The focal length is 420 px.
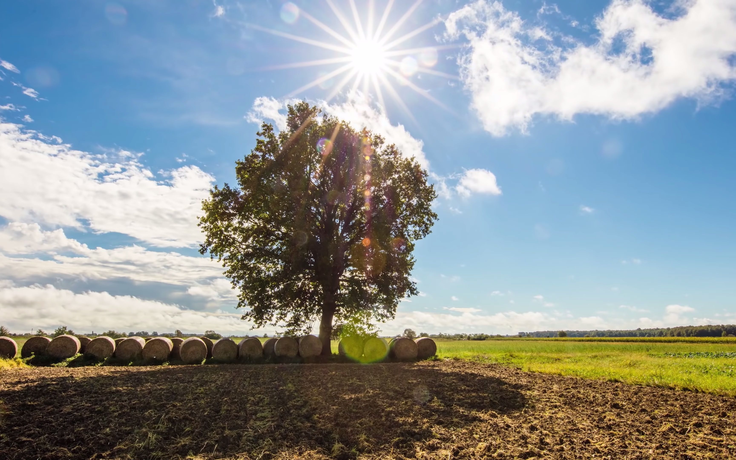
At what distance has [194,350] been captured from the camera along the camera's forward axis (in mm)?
22750

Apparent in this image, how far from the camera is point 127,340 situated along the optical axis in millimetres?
22688

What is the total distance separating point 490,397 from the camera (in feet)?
40.6

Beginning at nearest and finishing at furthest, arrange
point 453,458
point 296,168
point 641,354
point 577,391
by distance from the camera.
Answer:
point 453,458 → point 577,391 → point 296,168 → point 641,354

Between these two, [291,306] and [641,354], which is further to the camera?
[641,354]

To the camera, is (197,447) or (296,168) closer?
(197,447)

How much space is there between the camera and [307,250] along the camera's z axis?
993 inches

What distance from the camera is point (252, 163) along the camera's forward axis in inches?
1041

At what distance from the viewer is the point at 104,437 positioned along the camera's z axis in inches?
313

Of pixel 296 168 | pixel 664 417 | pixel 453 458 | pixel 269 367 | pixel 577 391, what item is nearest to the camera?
pixel 453 458

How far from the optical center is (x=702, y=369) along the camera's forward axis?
20.2 meters

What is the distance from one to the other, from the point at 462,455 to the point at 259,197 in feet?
65.9

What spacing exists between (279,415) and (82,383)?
6941 millimetres

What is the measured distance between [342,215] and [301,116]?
702cm

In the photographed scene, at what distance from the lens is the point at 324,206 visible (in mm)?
26234

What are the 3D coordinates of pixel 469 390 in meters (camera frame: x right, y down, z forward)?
(3.26, 5.15, 13.38)

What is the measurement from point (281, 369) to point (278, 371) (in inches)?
44.0

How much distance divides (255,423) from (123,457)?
263cm

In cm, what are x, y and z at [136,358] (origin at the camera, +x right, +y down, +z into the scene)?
(-1248, 695, 2247)

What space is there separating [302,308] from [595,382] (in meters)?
16.8

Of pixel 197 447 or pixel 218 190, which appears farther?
pixel 218 190

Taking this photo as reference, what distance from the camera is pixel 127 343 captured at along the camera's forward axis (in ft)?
73.9

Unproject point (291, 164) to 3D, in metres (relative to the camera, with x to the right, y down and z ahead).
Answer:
(-4.63, -3.92, 25.03)
